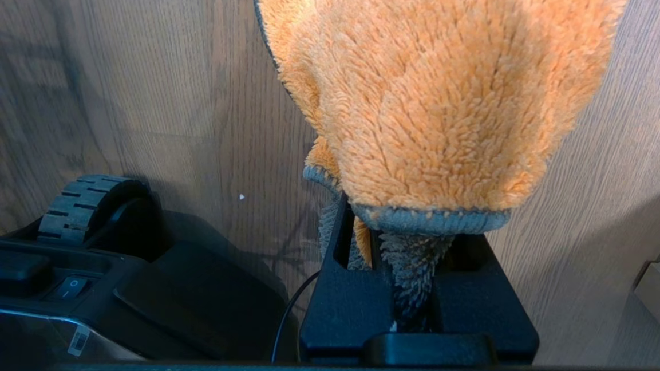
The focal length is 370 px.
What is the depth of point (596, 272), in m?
0.509
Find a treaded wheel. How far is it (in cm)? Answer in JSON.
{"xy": [93, 196], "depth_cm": 41.0}
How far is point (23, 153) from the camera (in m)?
0.488
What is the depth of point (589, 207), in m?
0.465
